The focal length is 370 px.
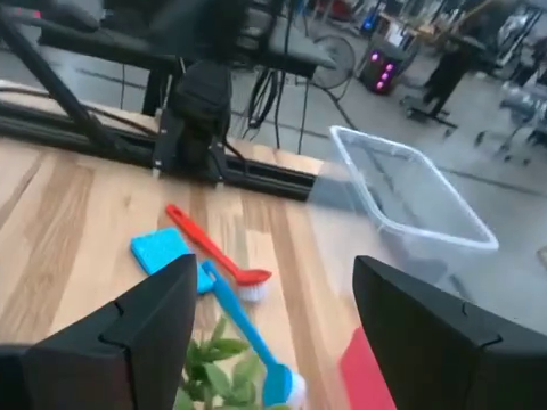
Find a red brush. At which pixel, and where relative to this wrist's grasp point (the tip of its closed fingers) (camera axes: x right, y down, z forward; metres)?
(214, 249), offset (-0.081, 0.042, 0.389)

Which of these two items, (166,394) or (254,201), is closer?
(166,394)

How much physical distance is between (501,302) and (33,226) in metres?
2.66

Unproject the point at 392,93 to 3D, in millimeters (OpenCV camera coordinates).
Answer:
(1594, -1502, 5156)

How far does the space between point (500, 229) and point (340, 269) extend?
10.630 feet

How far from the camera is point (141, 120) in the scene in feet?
2.26

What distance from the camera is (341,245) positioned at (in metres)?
0.54

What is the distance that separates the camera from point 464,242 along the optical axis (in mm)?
473

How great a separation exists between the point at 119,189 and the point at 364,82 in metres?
5.06

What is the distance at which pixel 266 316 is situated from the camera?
0.46m

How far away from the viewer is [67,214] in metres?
0.46

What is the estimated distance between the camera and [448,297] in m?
0.08

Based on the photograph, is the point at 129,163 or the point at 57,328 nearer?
the point at 57,328

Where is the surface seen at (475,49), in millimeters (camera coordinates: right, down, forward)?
(2329, -1803, 4486)

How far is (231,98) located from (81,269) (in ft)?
1.07

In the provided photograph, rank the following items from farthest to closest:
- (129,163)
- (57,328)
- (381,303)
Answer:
(129,163) > (57,328) > (381,303)

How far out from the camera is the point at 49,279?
0.38 meters

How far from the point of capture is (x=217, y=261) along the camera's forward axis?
490 millimetres
